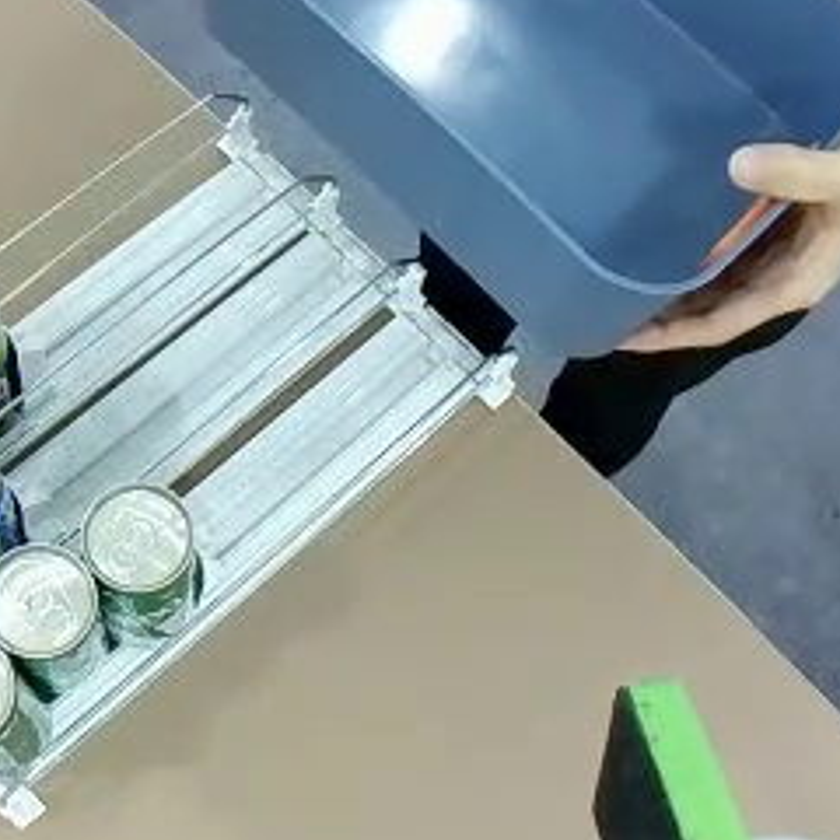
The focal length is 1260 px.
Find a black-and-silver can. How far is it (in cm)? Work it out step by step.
Location: (145, 558)
Endpoints: (92, 572), (198, 550)
Span in the image = sqrt((198 - 92)^2 + (572 - 550)^2) = 108 px
True span: about 4.8 cm
Distance = focal length * true span / span in the image = 1260 * 4.8 / 108 = 56.0 cm
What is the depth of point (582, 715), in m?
0.667
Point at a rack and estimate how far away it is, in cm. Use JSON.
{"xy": [229, 355], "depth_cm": 74.2}
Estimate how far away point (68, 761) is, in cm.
65.1
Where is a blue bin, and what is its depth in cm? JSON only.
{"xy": [516, 8], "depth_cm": 60.4}
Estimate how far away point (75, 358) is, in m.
0.739
